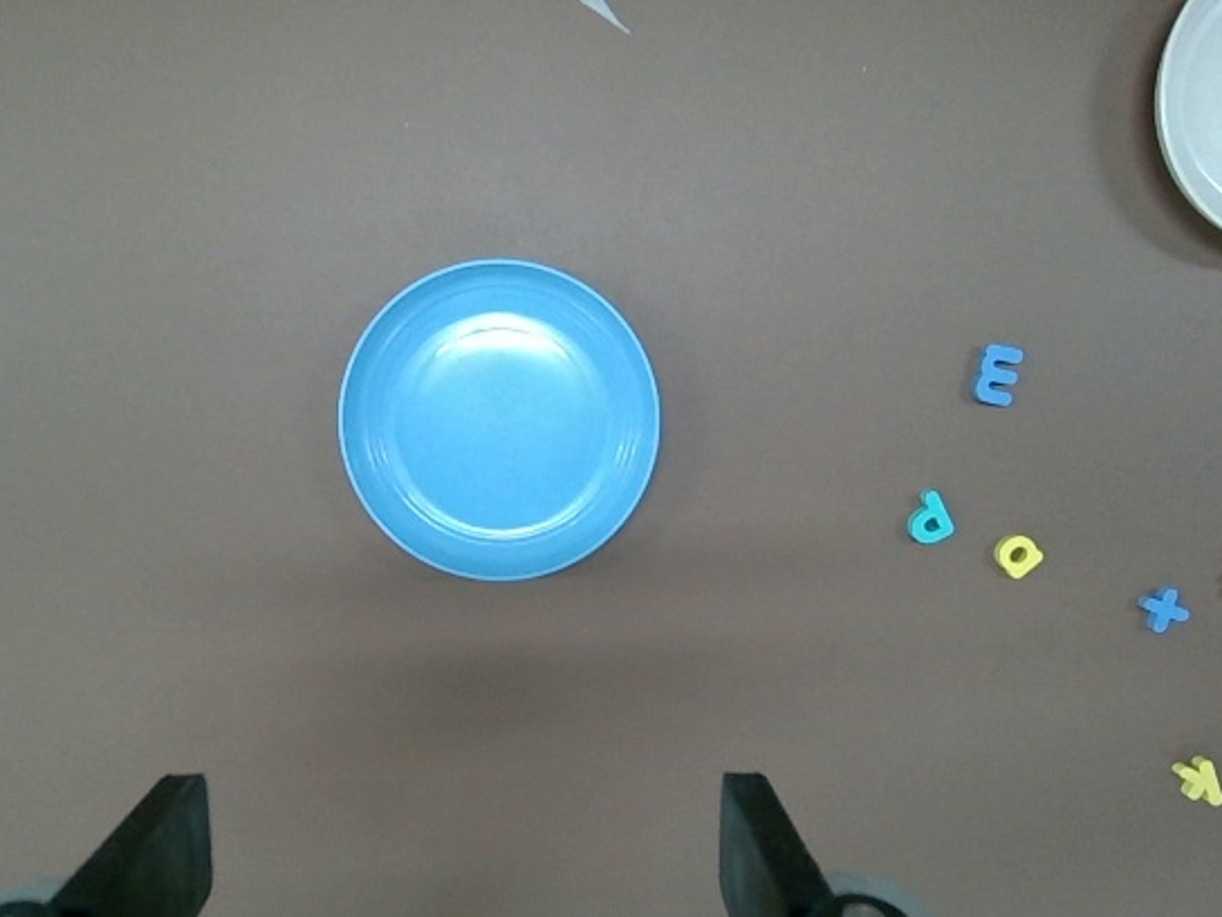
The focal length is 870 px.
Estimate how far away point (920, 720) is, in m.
0.572
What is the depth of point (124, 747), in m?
0.578
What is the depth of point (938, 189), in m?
0.538
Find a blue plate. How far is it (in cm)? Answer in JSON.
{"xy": [498, 415], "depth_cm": 55.0}
